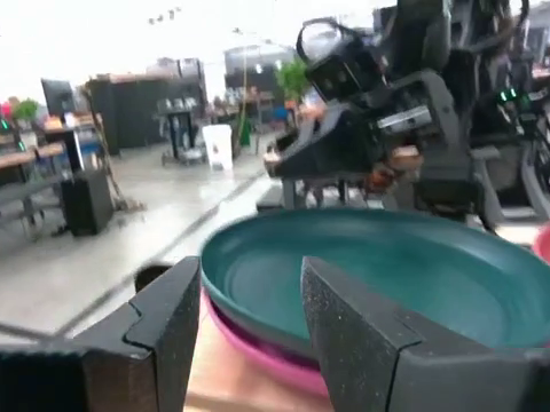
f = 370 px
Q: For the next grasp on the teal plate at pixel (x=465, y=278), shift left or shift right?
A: Aligning the TCP with the teal plate at pixel (x=465, y=278) requires a shift to the right.
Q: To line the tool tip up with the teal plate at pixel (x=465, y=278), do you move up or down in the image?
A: In the gripper's camera frame, the direction toward the teal plate at pixel (x=465, y=278) is down.
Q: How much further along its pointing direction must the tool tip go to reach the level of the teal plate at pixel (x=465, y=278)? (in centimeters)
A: The axial distance from the jaws to the teal plate at pixel (x=465, y=278) is 9.2 cm.
